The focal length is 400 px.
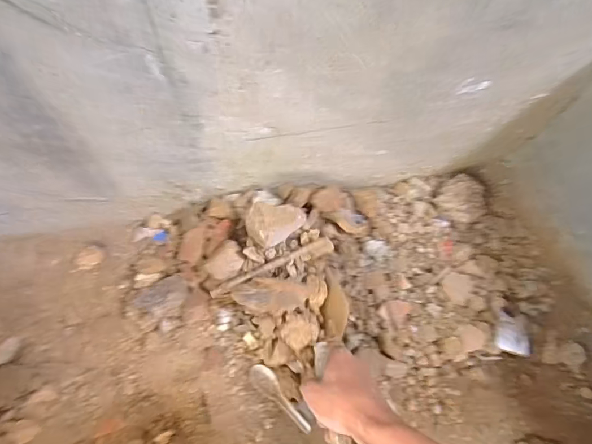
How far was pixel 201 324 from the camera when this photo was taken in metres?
0.623

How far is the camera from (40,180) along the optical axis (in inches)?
20.94

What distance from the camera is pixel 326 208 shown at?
0.620 metres

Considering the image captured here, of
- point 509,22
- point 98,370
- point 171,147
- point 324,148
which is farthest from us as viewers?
point 98,370

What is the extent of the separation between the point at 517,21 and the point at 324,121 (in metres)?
0.230

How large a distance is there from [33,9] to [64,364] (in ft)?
1.796

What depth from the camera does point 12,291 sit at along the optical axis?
668mm

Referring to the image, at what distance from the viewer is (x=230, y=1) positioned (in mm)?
351

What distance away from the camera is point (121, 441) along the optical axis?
591 millimetres

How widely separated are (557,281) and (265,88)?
55.5cm

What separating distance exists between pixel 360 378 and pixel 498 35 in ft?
1.352

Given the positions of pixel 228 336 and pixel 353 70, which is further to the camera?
pixel 228 336

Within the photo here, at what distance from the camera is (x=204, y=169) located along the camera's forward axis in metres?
0.568

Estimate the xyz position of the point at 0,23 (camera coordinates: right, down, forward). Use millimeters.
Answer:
(-248, -167, 326)

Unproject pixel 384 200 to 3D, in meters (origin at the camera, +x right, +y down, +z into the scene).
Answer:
(0.151, -0.037, 0.699)

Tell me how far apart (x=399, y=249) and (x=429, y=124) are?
0.659ft

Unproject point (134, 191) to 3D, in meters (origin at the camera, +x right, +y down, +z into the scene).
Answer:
(-0.246, -0.047, 0.599)

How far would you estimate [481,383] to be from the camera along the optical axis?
59.9 centimetres

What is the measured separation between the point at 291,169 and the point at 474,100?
0.862ft

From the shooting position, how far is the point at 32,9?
0.320 metres

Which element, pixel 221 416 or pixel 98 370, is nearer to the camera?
pixel 221 416

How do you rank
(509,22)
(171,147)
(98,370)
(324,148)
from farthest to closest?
1. (98,370)
2. (324,148)
3. (171,147)
4. (509,22)
